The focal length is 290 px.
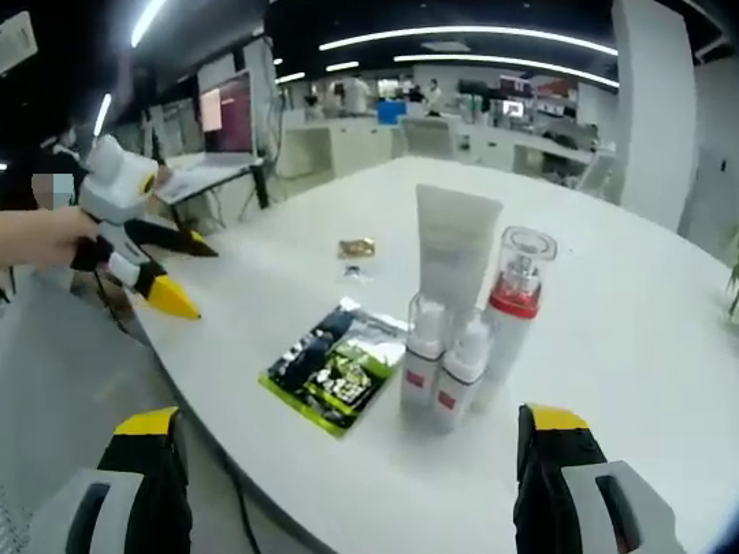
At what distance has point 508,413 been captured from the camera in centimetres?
23.4

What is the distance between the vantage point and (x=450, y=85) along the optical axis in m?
4.271

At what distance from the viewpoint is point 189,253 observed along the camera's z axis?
291 millimetres

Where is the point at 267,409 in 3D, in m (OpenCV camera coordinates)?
(-0.099, 0.131, 0.251)

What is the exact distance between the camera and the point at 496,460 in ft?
0.646

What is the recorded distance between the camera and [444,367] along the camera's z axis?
189 mm

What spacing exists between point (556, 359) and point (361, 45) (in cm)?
579.0

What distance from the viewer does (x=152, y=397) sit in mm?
251

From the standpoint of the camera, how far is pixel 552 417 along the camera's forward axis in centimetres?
8.2

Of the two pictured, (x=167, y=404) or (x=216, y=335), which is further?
(x=216, y=335)

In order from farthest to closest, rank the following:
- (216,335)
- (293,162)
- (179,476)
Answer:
(293,162) → (216,335) → (179,476)

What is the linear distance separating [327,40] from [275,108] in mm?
5034

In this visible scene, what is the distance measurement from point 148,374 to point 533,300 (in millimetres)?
418

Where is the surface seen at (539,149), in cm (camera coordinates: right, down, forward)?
(136.1, -100.6, 185.1)

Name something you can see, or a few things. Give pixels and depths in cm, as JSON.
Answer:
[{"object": "white tube", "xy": [453, 249], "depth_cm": 19.3}, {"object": "flat green sachet", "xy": [334, 372], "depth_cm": 28.9}]

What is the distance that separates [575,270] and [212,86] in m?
1.006

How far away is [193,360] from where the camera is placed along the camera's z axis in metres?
0.300

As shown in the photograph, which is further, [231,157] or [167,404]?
[231,157]
